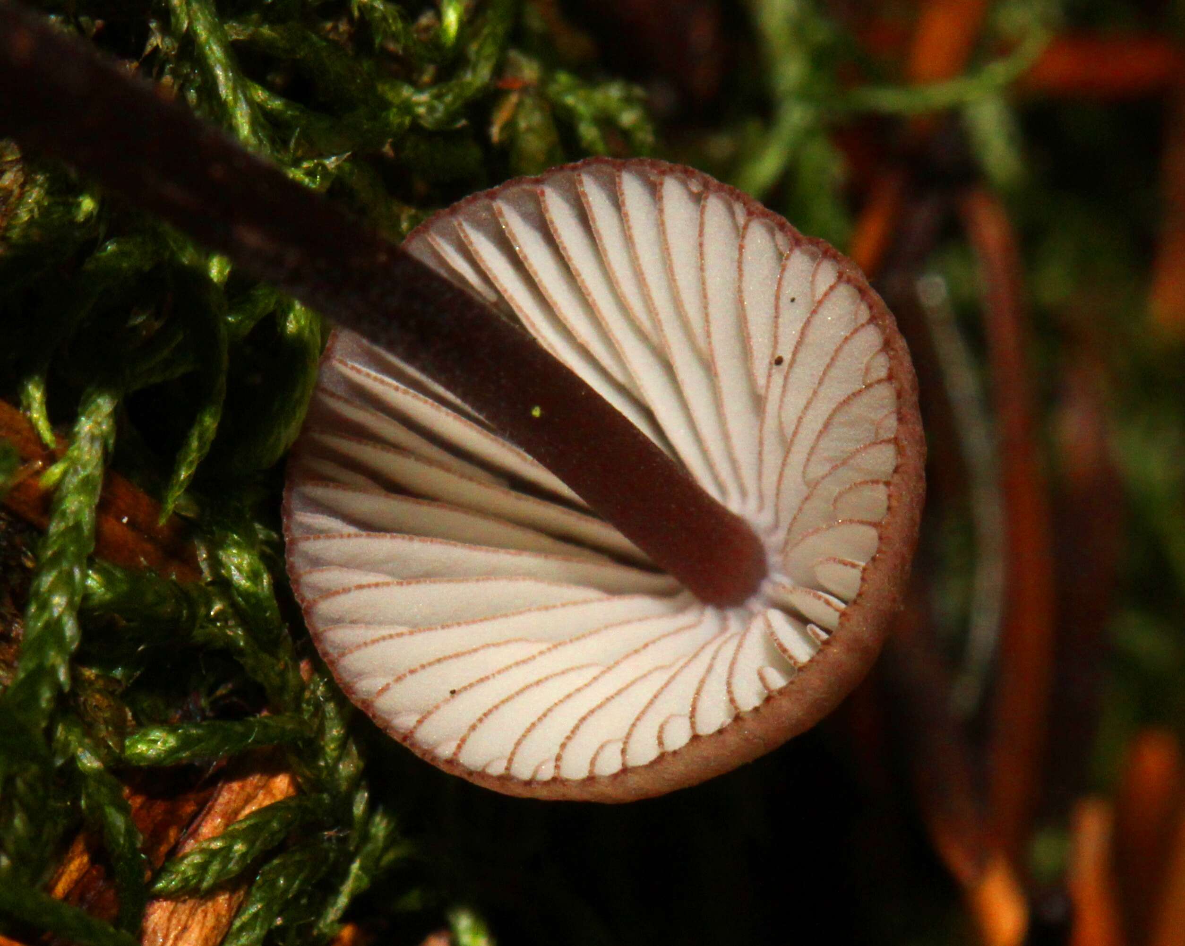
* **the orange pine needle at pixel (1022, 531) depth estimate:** 2.0in
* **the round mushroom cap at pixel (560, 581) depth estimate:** 1.5in
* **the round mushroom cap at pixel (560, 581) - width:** 0.5in
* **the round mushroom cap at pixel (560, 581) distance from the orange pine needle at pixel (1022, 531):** 0.7in
